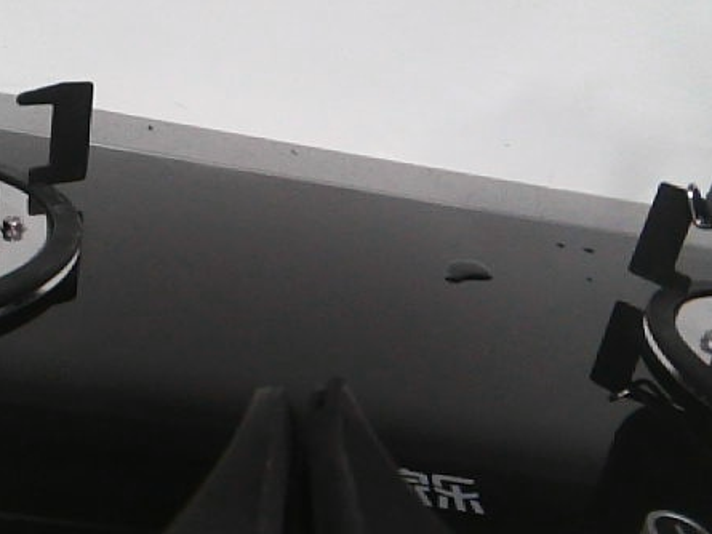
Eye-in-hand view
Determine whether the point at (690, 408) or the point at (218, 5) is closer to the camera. point at (690, 408)
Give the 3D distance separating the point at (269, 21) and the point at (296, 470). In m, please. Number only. 0.464
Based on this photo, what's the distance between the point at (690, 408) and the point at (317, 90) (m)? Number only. 0.326
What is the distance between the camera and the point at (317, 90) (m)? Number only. 0.549
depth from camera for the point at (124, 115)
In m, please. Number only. 0.544
